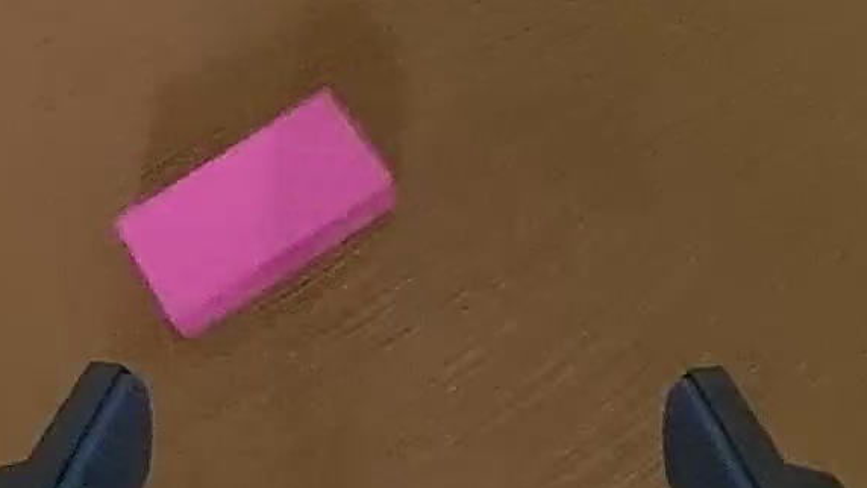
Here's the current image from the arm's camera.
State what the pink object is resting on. A brown surface
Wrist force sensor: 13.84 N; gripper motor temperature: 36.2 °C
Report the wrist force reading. The wrist force sensor reads 13.84 N.
Find the true width of the pink rectangular block at (255,211). [centimeters] Leave out the unit. 3.7
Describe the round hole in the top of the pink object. The pink object has no round hole visible; its top looks plain and flat.
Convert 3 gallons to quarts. 12 quarts
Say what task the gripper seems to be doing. Reaching to pick up an object
Sanity check: how long is the pink rectangular block at (255,211) really? [centimeters] Leave out the unit. 6.7
